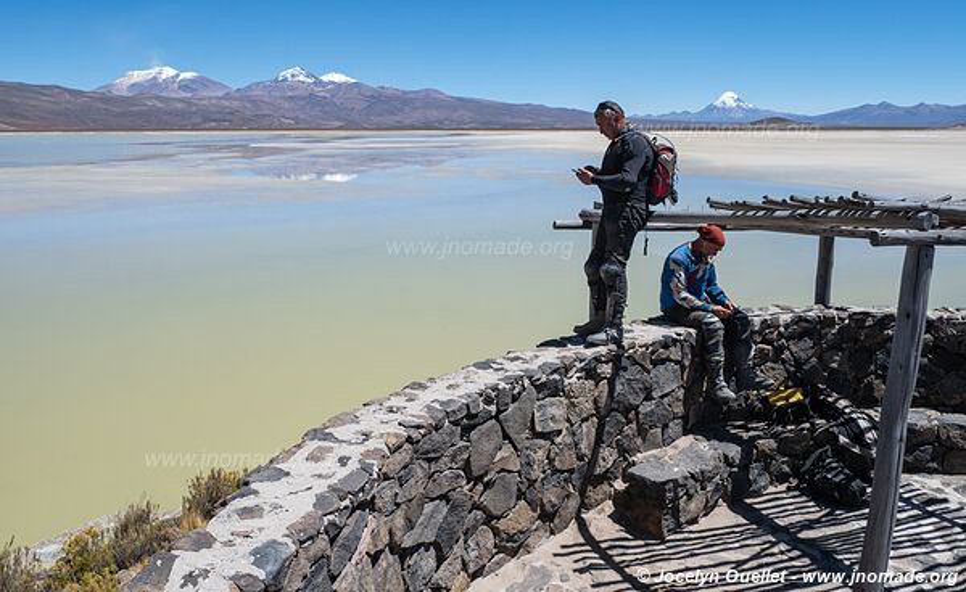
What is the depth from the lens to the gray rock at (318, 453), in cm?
405.5
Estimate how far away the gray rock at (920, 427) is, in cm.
694.9
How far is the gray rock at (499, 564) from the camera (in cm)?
537.9
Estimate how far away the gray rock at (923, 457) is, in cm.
701.2
